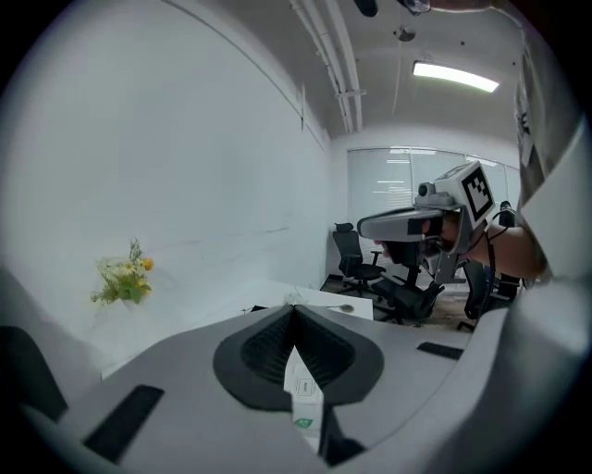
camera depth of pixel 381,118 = 1666 millimetres
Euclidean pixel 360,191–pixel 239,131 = 1966 millimetres
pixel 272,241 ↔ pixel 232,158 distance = 504 millimetres
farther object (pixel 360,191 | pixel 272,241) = Pixel 360,191
